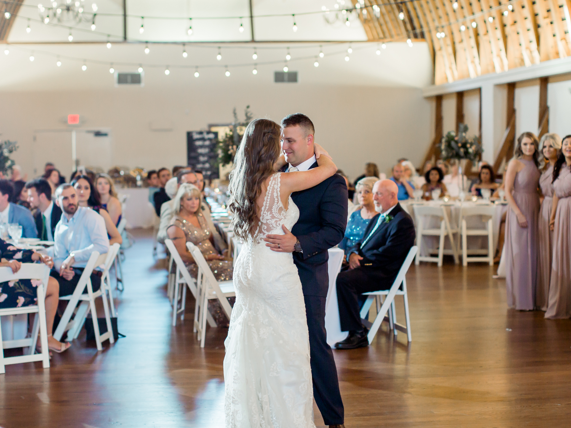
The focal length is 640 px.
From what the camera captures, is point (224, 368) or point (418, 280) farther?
point (418, 280)

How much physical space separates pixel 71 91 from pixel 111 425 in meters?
13.4

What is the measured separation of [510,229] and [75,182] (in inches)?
171

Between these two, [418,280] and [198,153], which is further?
[198,153]

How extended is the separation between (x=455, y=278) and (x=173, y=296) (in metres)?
3.49

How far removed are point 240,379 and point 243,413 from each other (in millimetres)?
162

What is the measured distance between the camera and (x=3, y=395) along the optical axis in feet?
13.1

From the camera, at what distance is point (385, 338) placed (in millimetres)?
5342

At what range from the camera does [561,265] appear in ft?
19.4

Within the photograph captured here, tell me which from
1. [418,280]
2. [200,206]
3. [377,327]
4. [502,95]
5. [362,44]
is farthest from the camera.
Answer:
[362,44]

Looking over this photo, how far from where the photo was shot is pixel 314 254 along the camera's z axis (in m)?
3.08

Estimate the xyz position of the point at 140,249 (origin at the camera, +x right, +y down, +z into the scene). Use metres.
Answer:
(-2.53, 0.61, 11.24)

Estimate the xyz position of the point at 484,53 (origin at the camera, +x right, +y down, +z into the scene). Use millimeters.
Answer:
(4284, -3453, 13855)

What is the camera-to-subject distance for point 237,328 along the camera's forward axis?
3.08 meters

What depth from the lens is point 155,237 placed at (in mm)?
12751

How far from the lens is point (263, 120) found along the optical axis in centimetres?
293

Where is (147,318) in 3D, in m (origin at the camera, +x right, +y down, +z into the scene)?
(-1.32, 1.00, 6.17)

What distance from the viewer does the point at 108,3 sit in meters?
16.4

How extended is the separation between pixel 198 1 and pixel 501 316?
13.1 m

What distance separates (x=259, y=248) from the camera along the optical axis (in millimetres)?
3030

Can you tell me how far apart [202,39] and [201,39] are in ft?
0.12

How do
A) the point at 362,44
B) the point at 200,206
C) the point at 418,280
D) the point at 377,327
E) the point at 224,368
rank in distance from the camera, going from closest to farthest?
the point at 224,368 < the point at 377,327 < the point at 200,206 < the point at 418,280 < the point at 362,44

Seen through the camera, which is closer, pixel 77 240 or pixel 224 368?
pixel 224 368
